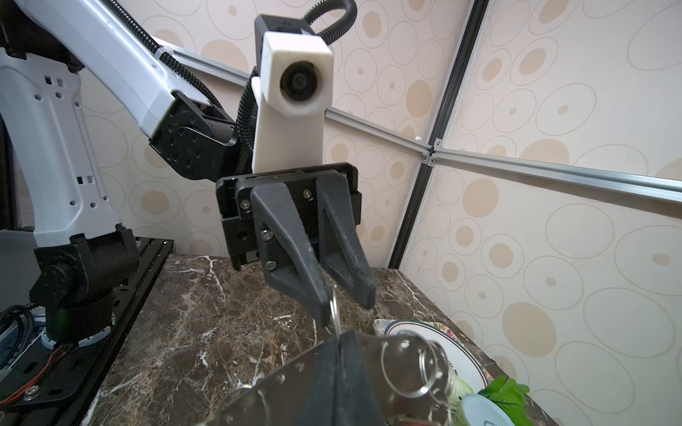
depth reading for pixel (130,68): 8.6 inches
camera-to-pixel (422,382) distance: 2.7 inches
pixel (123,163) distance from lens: 21.6 inches
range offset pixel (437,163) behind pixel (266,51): 28.4 inches
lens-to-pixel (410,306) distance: 26.3 inches
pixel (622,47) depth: 17.9 inches
